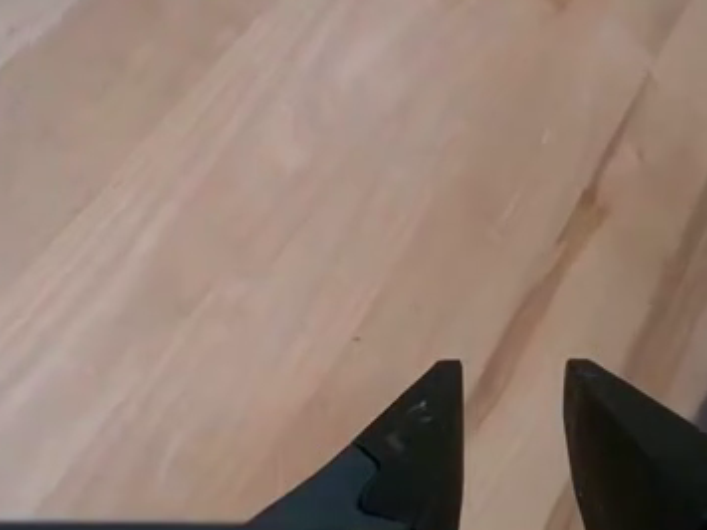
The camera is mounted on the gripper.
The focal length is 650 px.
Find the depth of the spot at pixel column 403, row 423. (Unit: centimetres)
8.0 centimetres

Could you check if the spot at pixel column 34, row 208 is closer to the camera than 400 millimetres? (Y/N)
Y

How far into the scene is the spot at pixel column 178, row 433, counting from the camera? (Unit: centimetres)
19.9 centimetres

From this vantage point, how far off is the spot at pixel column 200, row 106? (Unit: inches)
9.0 inches

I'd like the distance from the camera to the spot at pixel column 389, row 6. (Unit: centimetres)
25.5 centimetres

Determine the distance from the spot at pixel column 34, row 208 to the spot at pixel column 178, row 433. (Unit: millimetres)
81 millimetres

